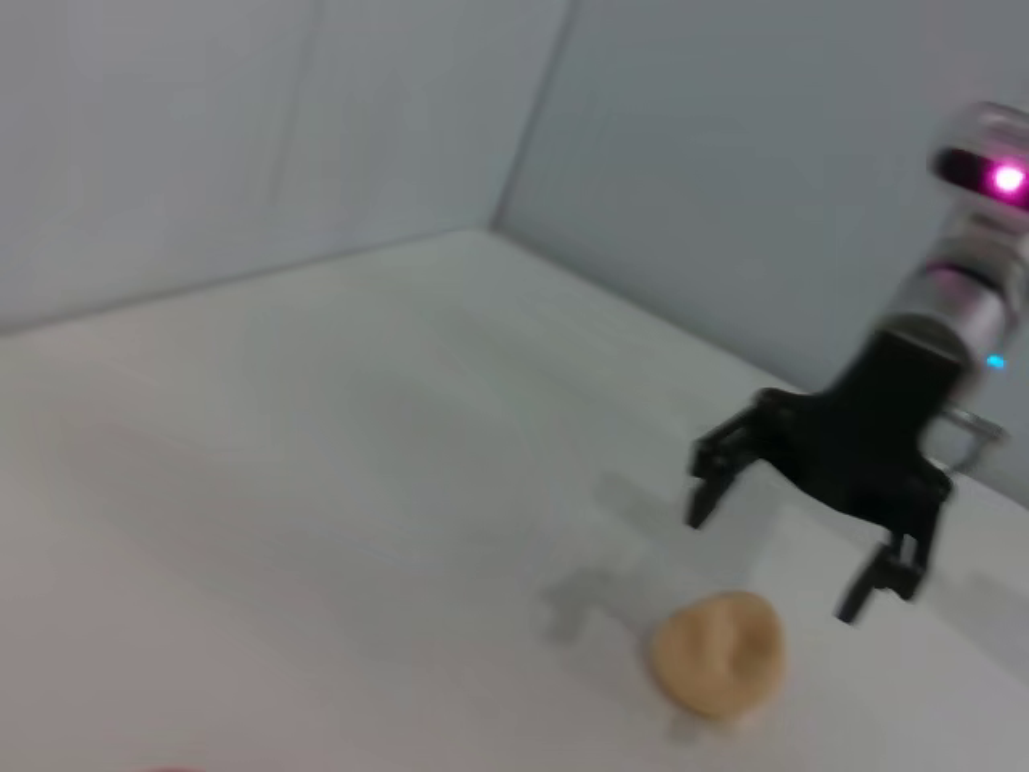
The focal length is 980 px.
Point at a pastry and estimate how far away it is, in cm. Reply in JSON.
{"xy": [719, 652], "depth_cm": 44.0}
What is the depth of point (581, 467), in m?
0.626
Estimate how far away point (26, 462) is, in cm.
43.3
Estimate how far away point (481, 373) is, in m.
0.693
